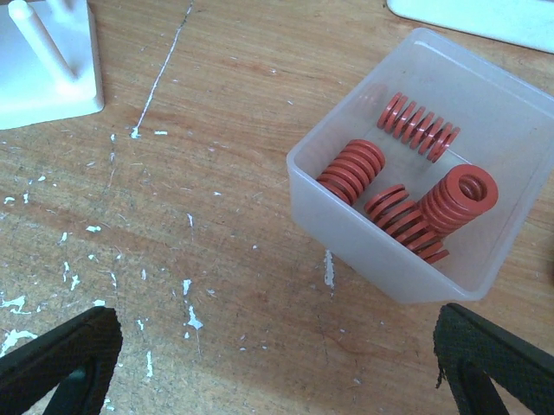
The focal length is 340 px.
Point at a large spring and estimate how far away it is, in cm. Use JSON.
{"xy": [418, 130], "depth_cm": 23.9}
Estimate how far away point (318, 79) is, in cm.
28.8
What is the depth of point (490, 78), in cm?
20.8
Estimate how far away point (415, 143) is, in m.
0.24
